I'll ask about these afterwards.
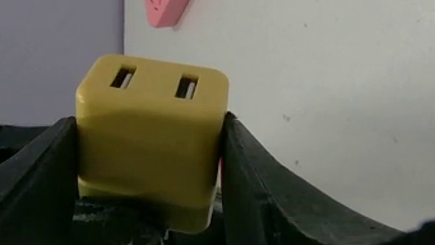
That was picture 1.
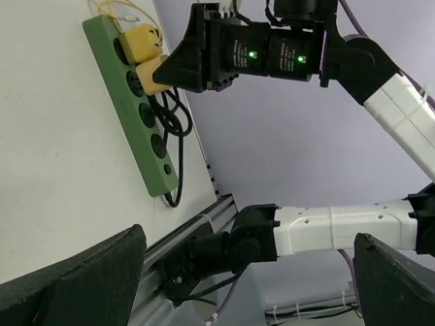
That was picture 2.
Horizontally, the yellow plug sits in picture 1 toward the left.
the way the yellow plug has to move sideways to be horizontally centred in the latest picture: right.
